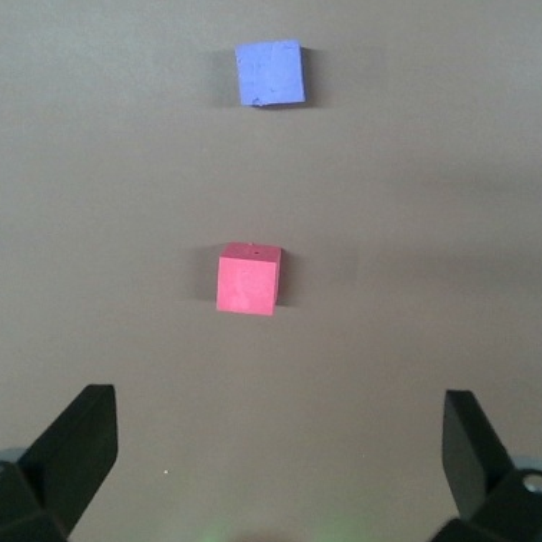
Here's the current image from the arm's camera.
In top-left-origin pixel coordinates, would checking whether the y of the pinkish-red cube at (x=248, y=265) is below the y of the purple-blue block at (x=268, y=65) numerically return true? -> no
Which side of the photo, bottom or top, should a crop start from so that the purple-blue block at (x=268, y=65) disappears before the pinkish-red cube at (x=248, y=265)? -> top
